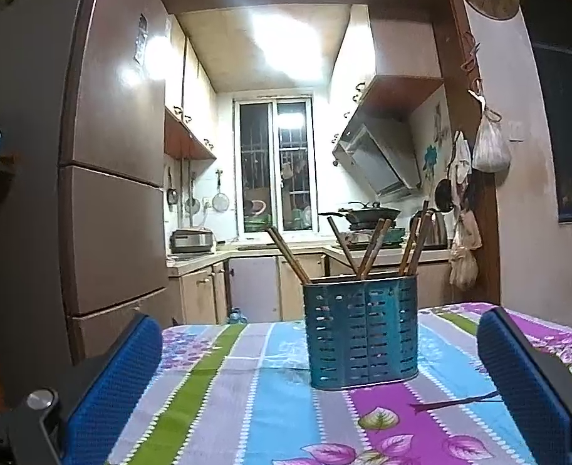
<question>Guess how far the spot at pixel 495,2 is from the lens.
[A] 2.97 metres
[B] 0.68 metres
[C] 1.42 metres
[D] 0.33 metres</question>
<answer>[C] 1.42 metres</answer>
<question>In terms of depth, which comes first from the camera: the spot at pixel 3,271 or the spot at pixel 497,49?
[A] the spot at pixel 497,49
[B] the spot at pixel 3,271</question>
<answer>[B] the spot at pixel 3,271</answer>
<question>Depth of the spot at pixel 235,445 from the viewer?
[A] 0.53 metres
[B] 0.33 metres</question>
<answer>[B] 0.33 metres</answer>
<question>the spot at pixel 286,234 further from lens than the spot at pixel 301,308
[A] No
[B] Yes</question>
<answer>[B] Yes</answer>
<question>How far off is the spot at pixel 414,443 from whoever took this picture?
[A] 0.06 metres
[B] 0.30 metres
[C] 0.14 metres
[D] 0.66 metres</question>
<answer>[B] 0.30 metres</answer>
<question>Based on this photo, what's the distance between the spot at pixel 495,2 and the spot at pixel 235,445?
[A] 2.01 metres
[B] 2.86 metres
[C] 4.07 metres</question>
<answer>[A] 2.01 metres</answer>
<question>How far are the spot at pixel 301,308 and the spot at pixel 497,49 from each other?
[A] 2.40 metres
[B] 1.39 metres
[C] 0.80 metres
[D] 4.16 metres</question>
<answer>[A] 2.40 metres</answer>
